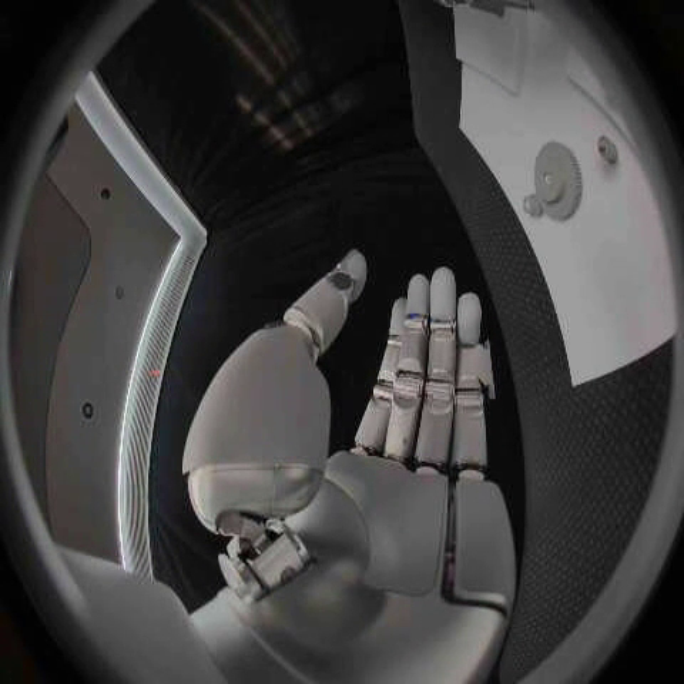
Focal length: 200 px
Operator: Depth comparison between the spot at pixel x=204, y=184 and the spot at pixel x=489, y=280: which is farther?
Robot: Of the spot at pixel x=204, y=184 and the spot at pixel x=489, y=280, the one farther from the camera is the spot at pixel x=204, y=184.
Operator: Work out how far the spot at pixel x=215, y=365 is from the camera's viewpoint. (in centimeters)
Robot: The depth of the spot at pixel x=215, y=365 is 73.5 centimetres.
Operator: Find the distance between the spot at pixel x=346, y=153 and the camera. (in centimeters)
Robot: From the look of it, the spot at pixel x=346, y=153 is 77.0 centimetres from the camera.
